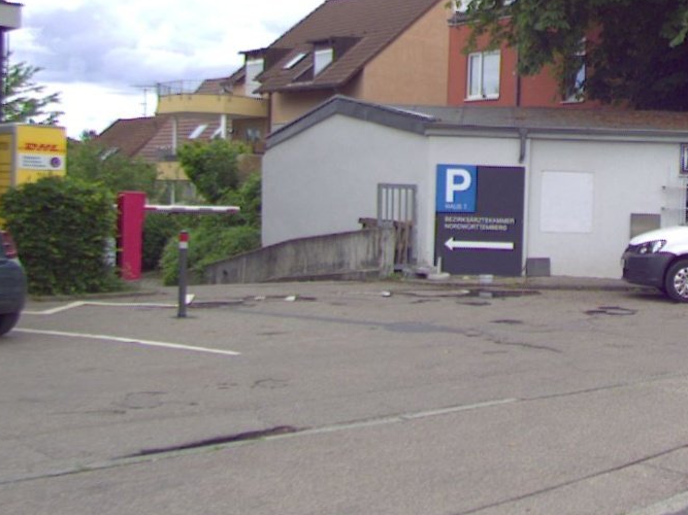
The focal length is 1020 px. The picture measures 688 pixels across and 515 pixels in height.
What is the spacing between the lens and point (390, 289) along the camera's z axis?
1518 cm

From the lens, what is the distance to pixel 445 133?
679 inches

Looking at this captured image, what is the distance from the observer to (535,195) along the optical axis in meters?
17.2

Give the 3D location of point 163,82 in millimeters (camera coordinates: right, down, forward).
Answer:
(-7384, -7145, 45412)

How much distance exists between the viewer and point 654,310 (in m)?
12.7

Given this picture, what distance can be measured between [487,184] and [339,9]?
31819 millimetres

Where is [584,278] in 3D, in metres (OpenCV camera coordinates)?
(4.02, 0.35, 16.81)

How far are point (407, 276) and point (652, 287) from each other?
13.1ft

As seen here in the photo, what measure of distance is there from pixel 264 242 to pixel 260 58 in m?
24.5

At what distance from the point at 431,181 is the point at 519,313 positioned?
533cm

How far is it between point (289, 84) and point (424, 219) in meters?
24.7

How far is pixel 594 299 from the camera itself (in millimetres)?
14023

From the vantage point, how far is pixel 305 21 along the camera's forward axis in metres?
48.7

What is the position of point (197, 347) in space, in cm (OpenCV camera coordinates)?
(-125, 77, 965)

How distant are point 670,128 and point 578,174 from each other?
1.74 metres

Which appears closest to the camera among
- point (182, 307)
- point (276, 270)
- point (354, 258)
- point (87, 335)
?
point (87, 335)

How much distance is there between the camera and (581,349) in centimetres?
960

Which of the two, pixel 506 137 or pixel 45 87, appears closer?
pixel 506 137

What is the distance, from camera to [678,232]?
1407 cm

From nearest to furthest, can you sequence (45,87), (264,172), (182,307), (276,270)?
1. (182,307)
2. (276,270)
3. (264,172)
4. (45,87)

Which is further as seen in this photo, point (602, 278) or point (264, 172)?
point (264, 172)

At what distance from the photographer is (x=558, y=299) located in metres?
14.0
